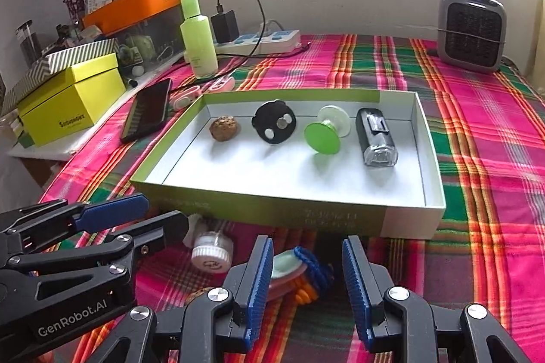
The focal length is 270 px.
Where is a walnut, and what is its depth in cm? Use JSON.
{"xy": [224, 128], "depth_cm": 25.4}
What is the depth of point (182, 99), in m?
0.334
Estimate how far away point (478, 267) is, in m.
0.144
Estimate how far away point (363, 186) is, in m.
0.206
